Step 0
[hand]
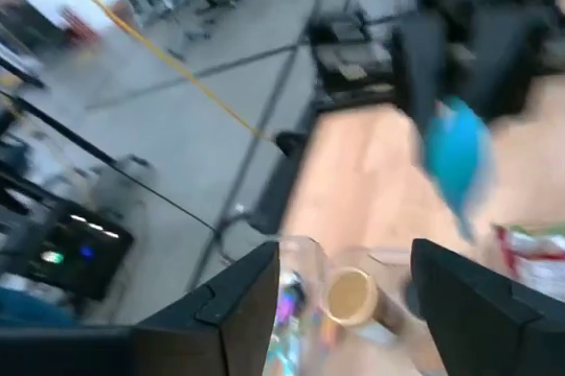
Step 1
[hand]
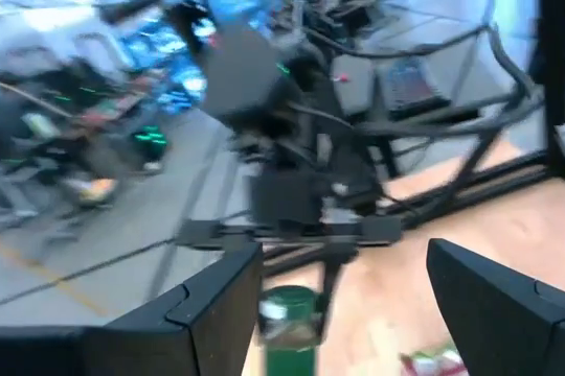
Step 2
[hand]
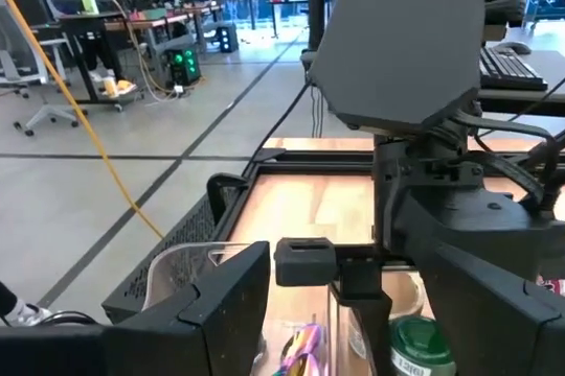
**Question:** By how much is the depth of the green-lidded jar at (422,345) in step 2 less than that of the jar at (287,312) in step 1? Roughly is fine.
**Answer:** 50mm.

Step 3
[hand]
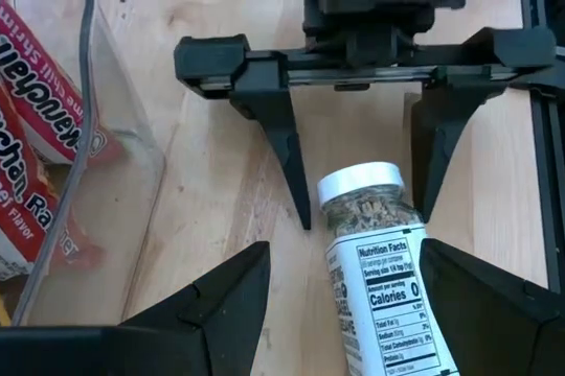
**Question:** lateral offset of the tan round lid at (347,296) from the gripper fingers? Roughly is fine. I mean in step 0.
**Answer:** 27mm to the right.

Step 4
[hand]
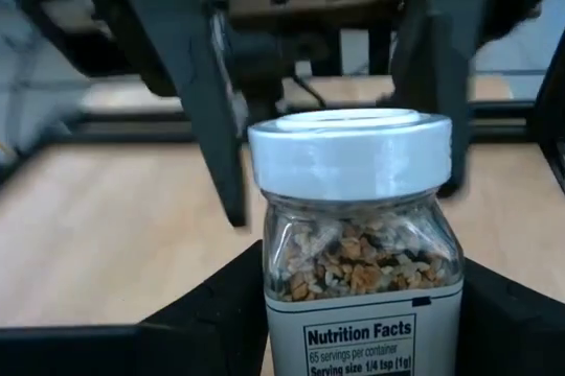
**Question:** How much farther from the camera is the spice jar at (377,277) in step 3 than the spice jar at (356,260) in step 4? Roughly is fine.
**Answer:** 78mm.

